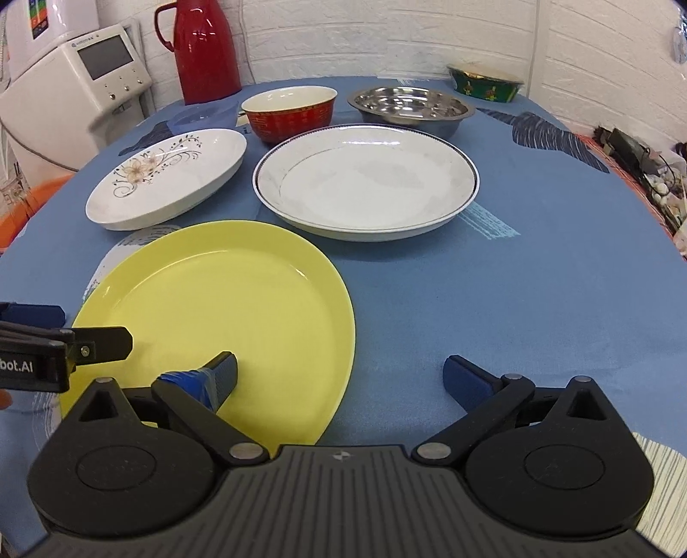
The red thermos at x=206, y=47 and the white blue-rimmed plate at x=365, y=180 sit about 54.5 cm from each other.
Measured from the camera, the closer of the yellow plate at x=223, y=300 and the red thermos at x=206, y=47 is the yellow plate.
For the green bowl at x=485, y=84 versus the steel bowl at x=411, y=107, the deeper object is the green bowl.
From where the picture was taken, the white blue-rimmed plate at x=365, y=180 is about 26.6 cm away.
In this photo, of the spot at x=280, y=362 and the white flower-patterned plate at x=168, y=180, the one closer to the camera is the spot at x=280, y=362.
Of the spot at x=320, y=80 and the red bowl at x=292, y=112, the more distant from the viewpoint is the spot at x=320, y=80.
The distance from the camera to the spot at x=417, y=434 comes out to 13.0 cm.
